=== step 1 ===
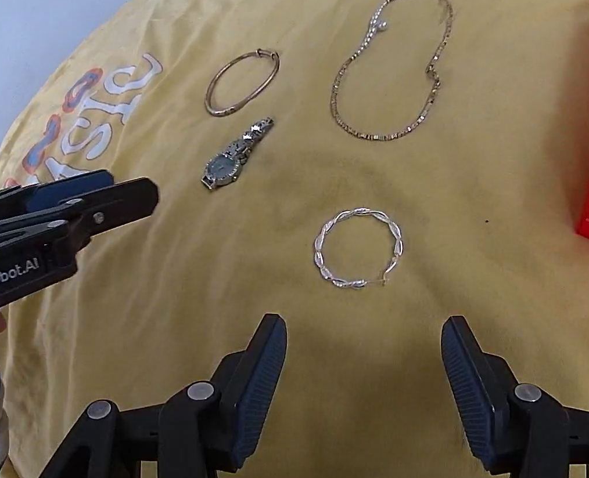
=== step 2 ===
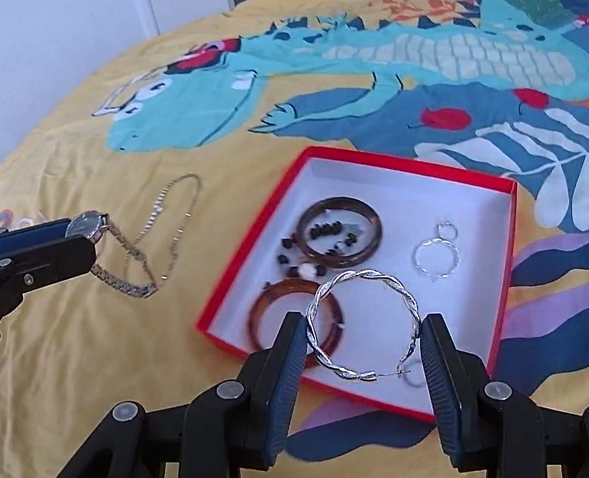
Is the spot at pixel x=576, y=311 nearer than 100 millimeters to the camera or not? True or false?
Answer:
false
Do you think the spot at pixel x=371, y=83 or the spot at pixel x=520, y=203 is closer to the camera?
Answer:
Closer: the spot at pixel x=520, y=203
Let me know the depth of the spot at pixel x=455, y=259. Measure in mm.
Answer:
The depth is 269 millimeters.
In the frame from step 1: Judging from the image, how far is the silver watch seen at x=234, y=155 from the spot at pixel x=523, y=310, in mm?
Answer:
Around 180 millimeters.
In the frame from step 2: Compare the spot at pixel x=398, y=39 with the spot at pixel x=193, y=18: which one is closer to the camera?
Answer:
Should be the spot at pixel x=398, y=39.
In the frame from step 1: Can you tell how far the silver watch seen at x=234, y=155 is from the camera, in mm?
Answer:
Somewhere near 218 millimeters.
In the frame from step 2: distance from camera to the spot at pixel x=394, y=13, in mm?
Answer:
Roughly 701 millimeters from the viewpoint.
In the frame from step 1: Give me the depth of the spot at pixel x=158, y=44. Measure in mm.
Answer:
It's 358 millimeters away.
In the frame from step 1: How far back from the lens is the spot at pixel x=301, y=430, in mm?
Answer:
Roughly 127 millimeters.
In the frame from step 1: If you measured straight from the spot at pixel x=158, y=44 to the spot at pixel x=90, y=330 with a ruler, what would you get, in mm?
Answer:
About 327 millimeters, straight-line.
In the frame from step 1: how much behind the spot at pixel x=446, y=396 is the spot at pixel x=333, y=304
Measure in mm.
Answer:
Around 35 millimeters deeper.
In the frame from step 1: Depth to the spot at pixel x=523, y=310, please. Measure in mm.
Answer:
Around 113 millimeters.
